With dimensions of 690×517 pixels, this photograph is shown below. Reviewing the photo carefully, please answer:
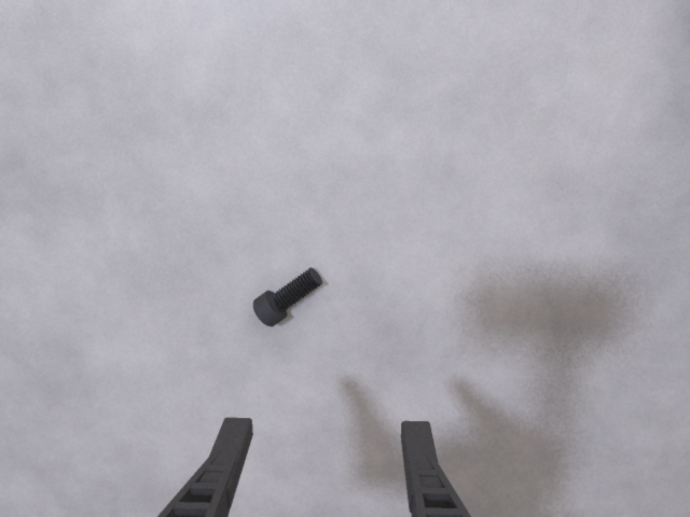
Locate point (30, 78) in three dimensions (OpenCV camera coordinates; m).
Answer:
(-0.160, -0.092, 0.264)

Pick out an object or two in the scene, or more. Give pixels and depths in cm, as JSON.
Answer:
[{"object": "bolt", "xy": [285, 297], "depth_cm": 28.3}]

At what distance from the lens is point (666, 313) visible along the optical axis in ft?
0.966

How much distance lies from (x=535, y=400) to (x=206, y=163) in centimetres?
23.7

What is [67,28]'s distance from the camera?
10.05 inches

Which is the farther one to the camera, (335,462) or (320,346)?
(335,462)

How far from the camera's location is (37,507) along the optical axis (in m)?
0.356

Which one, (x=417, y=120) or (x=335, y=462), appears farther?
(x=335, y=462)

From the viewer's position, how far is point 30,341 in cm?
31.3

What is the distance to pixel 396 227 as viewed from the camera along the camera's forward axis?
283mm

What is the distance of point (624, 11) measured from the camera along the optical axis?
245mm

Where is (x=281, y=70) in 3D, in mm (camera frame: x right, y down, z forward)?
(-31, -94, 259)

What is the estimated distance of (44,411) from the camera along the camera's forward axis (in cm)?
33.0

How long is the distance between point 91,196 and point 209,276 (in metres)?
0.077

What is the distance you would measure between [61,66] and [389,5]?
166 millimetres

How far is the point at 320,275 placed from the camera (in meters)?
0.293

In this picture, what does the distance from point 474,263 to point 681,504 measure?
221 millimetres

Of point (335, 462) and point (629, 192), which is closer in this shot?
point (629, 192)
